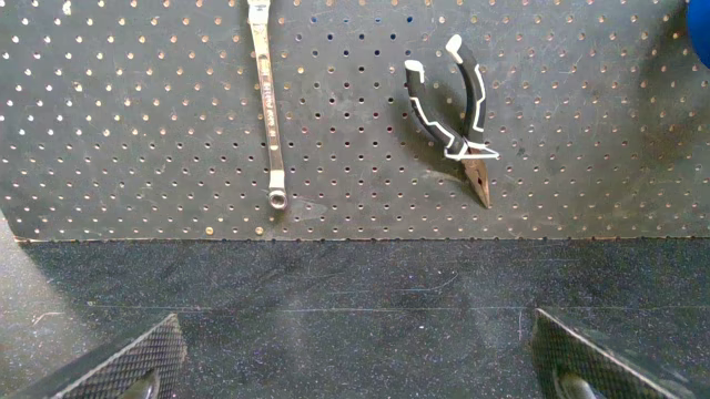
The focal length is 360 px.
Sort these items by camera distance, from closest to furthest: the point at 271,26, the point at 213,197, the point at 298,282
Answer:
the point at 271,26
the point at 298,282
the point at 213,197

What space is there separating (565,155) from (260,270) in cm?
30.7

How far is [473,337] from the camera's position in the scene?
0.893 feet

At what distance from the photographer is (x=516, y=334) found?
0.898 ft

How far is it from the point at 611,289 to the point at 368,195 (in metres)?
0.231

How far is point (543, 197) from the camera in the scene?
35.6cm

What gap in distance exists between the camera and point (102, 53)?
0.304 m

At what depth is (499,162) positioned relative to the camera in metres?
0.340

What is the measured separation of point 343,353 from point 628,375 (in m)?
0.222

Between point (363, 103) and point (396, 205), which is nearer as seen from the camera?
point (363, 103)

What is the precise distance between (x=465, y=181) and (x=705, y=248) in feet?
0.831

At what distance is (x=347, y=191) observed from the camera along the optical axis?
14.06 inches

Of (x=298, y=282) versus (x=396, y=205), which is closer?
(x=298, y=282)

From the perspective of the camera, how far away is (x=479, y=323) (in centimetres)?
28.3

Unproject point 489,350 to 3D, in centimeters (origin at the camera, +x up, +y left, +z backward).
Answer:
(-11.0, -10.4, -26.2)

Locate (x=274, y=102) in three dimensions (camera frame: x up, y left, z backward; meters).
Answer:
(0.087, 0.064, -0.319)

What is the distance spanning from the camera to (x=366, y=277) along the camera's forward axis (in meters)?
0.329

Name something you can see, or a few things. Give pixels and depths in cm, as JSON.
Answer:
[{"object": "pegboard", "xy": [132, 132], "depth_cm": 33.4}]
